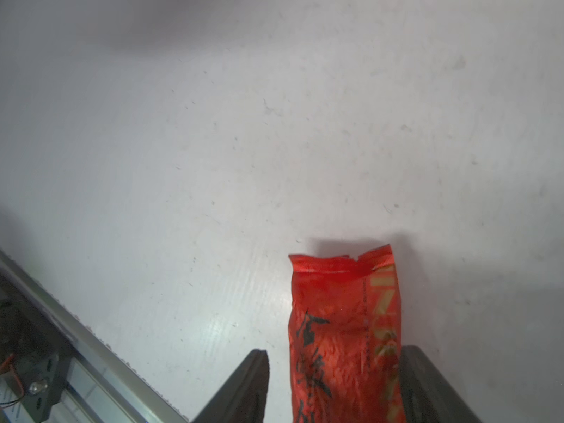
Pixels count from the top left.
Question: What's the depth of the red pouch in this frame in centimetres? Round it. Say it as you would aloud.
Answer: Ten centimetres

